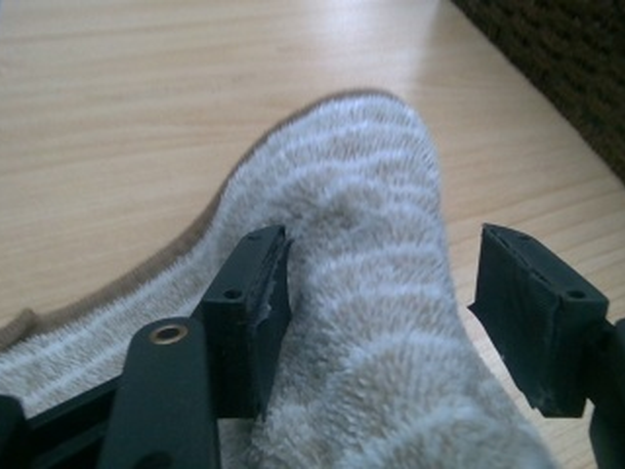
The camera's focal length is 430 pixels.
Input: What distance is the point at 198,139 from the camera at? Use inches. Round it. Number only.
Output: 8
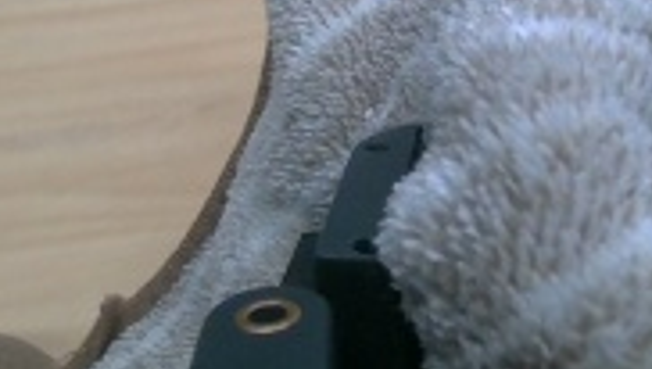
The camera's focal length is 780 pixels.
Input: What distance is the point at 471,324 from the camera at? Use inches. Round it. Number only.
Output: 3
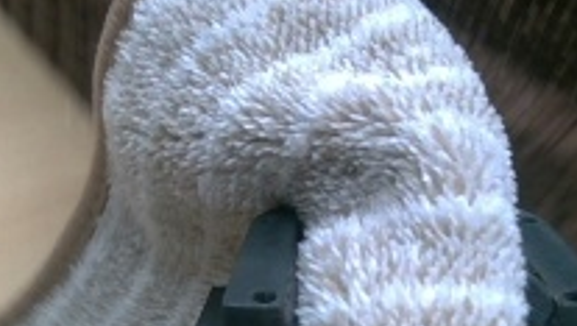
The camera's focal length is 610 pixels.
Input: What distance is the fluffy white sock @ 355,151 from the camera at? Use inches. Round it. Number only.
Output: 4
